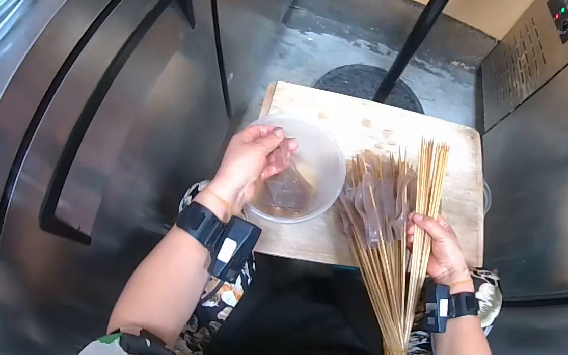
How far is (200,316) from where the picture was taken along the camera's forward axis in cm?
39.6

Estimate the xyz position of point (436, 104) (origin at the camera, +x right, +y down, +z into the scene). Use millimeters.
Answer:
(591, -289, 1102)

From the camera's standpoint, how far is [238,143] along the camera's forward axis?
1.309 ft

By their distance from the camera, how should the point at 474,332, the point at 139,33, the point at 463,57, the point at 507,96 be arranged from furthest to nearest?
the point at 463,57, the point at 507,96, the point at 474,332, the point at 139,33

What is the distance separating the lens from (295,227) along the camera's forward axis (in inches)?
21.40

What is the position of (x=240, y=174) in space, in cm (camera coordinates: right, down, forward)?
(-5.2, -0.4, 36.9)

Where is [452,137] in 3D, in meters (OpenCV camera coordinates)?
(0.368, -0.088, 0.615)

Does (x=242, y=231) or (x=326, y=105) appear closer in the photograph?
(x=242, y=231)

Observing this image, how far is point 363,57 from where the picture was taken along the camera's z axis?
44.99 inches

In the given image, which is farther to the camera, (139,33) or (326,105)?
(326,105)

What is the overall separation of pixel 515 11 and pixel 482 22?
142mm

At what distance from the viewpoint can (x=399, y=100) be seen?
1.040m

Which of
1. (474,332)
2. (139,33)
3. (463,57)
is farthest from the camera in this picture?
(463,57)

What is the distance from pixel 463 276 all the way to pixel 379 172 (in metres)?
0.226

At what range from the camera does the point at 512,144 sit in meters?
0.765

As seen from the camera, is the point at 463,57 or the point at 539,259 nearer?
the point at 539,259

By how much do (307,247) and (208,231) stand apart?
0.243m

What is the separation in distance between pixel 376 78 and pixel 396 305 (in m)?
0.846

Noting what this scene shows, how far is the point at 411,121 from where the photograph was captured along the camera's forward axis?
632 millimetres

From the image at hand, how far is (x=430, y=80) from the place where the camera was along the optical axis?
45.07 inches

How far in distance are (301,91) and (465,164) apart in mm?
388

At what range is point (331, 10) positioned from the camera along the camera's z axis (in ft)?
3.596

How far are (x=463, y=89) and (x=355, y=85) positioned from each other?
54.5 cm
